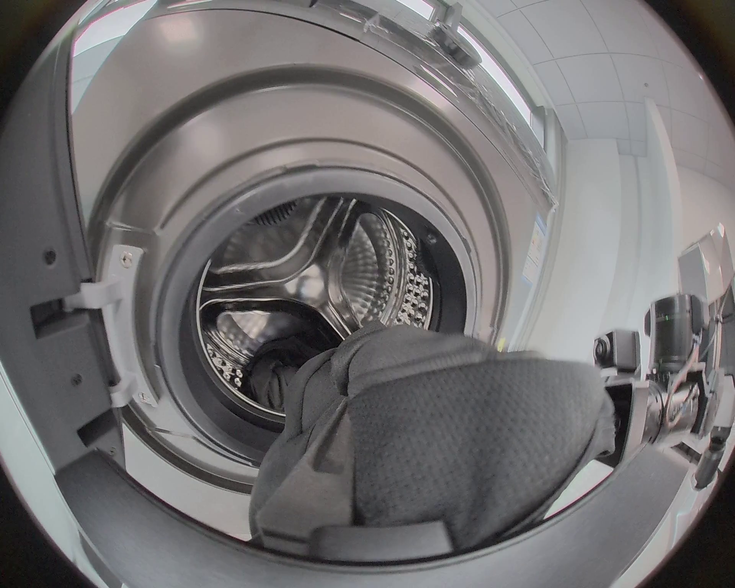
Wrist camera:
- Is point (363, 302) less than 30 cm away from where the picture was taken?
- No
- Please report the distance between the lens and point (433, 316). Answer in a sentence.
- Measured from the camera, point (433, 316) is 28.6 cm away.
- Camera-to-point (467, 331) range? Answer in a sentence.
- From where the picture was taken, point (467, 331) is about 23.0 cm away.
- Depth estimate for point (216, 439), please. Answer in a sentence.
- Looking through the camera, point (216, 439) is about 13.0 cm away.
